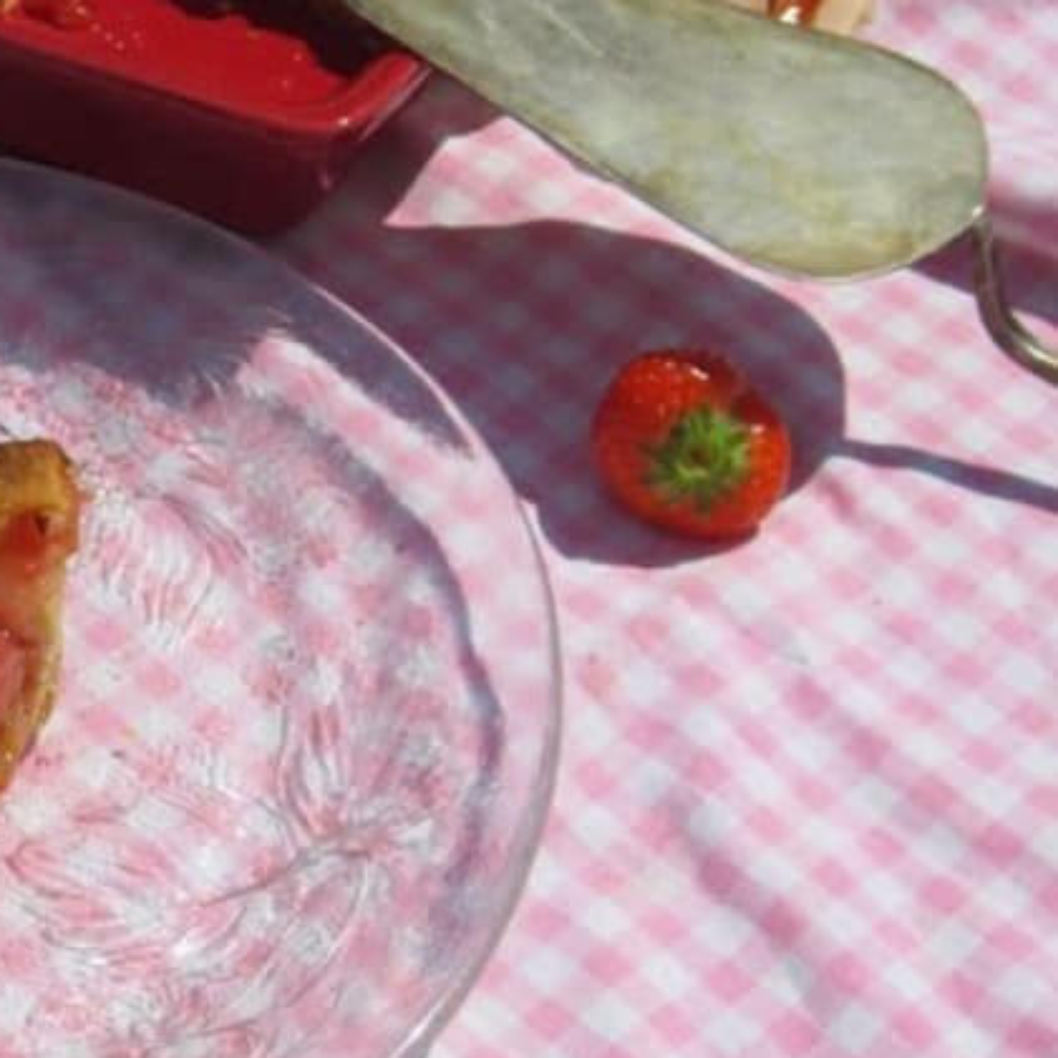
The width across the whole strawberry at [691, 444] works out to 1 in.
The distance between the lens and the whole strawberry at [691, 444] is 22 in.
